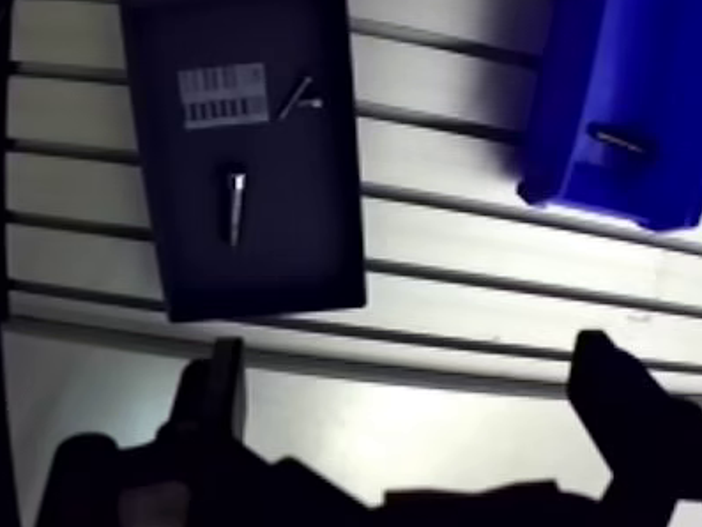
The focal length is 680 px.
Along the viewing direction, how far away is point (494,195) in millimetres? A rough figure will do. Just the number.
435
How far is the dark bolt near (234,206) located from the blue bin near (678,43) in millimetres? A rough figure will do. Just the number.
307
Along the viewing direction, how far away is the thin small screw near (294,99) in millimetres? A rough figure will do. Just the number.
389
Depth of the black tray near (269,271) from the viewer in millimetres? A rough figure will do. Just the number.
435
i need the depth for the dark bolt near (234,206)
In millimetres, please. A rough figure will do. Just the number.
404
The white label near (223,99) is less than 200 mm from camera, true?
no
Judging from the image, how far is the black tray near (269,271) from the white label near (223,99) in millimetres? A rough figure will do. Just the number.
114
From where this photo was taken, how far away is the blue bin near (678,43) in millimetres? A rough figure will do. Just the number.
392
